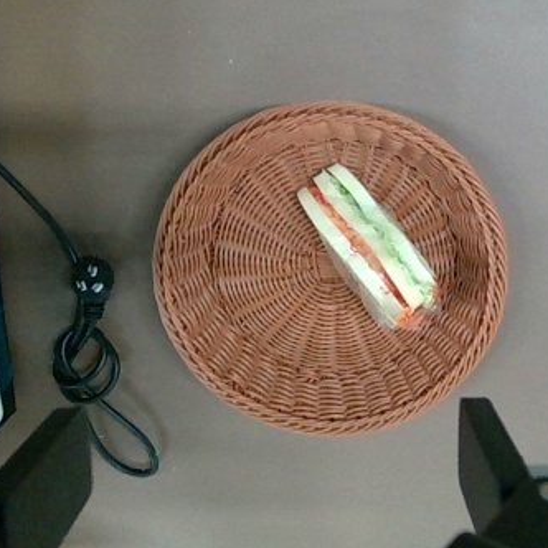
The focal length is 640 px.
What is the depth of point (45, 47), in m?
0.54
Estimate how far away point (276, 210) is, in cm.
56.4
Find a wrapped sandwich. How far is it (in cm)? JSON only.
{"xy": [368, 246], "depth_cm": 48.6}
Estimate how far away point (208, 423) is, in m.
0.62
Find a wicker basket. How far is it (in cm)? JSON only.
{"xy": [228, 292], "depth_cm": 58.0}
